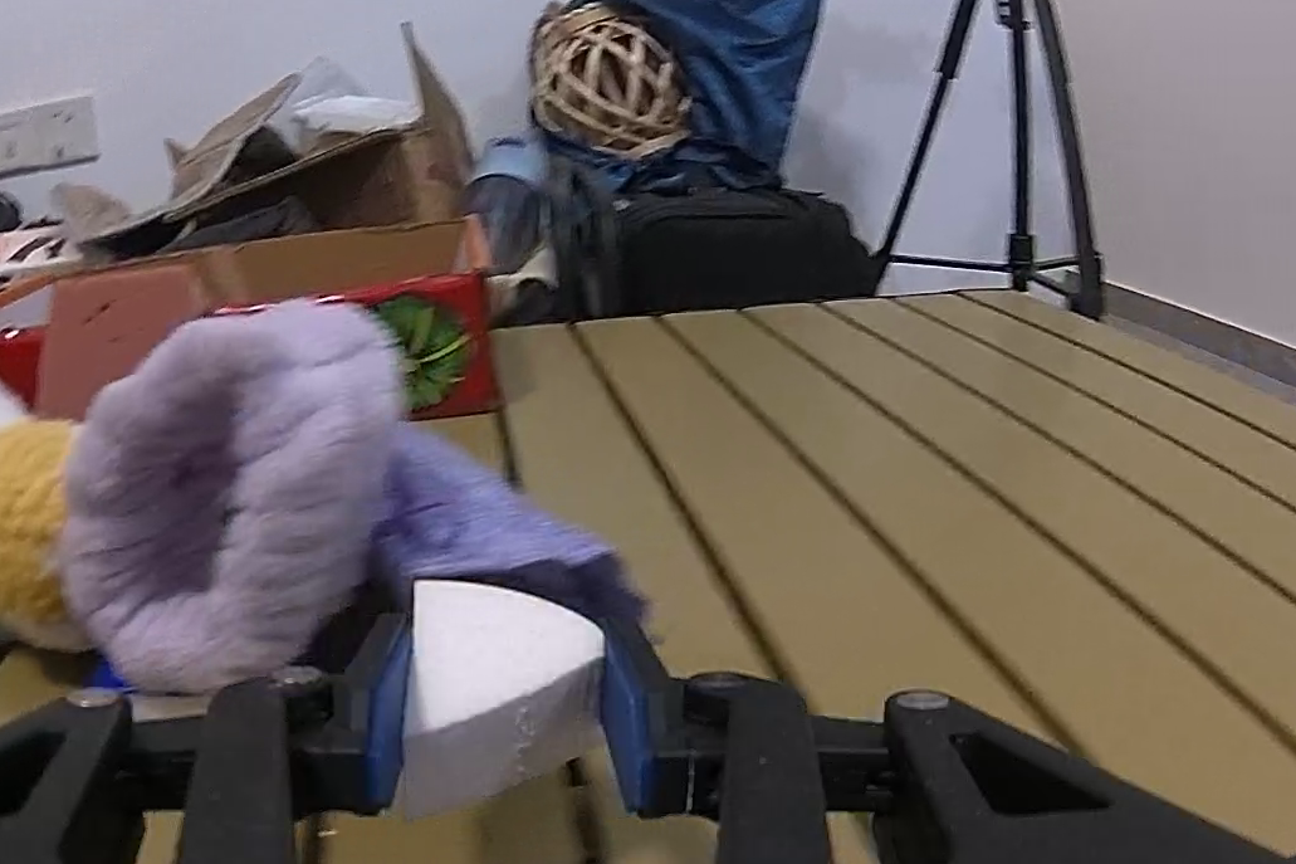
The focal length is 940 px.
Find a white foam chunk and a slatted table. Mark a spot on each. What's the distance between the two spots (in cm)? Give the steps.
White foam chunk: pixel (492, 679), depth ~ 12.9 cm
Slatted table: pixel (944, 492), depth ~ 33.8 cm
Gap across the image ~ 17.3 cm
Depth gap = 33.8 - 12.9 = 20.9 cm
Distance = sqrt(gap across the image**2 + depth gap**2) = sqrt(17.3**2 + 20.9**2) = 27.1 cm
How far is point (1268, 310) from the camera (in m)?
1.87
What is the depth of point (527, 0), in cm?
115.6
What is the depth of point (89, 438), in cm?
20.1
